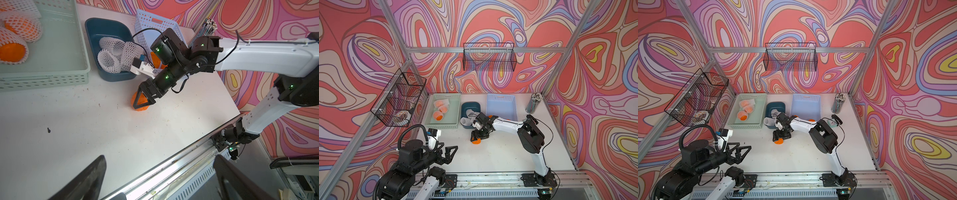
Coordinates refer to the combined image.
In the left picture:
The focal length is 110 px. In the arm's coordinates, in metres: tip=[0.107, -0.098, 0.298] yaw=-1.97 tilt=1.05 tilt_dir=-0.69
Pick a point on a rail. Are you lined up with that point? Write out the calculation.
Rail: pixel (172, 166)
Spot straight below the gripper: (114, 164)
Error right in the image ≈ 0.193 m
Error up in the image ≈ -0.004 m
Image right, in the arm's axes = (cos(yaw), sin(yaw)) = (cos(-1.97), sin(-1.97)) = (-0.389, -0.921)
Image up, in the arm's axes = (-sin(yaw), cos(yaw)) = (0.921, -0.389)
Move = error right × image right + error up × image up = 0.193 × (-0.389, -0.921) + (-0.004) × (0.921, -0.389) = (-0.079, -0.176) m
Goal = tip + move = (0.107, -0.098) + (-0.079, -0.176) = (0.028, -0.274) m
Distance to move = √((-0.079)² + (-0.176)²) = 0.193 m
Lined up (within 0.02 m)? 0.193 ≥ 0.02, so no
